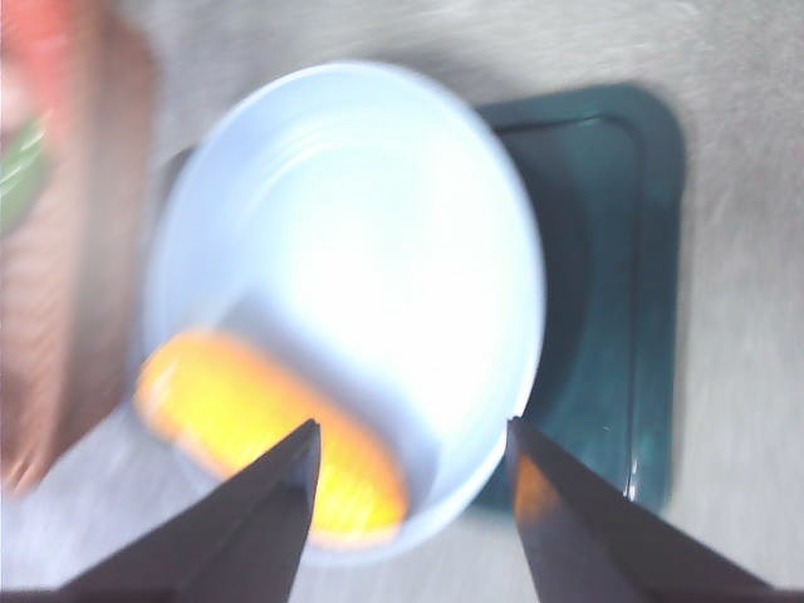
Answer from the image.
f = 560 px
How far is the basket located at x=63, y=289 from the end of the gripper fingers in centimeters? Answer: 23.0 centimetres
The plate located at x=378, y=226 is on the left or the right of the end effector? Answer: left
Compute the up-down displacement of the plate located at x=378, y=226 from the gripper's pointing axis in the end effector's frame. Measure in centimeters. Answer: up by 1.3 centimetres
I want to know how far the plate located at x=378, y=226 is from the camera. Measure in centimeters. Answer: 24.4 centimetres
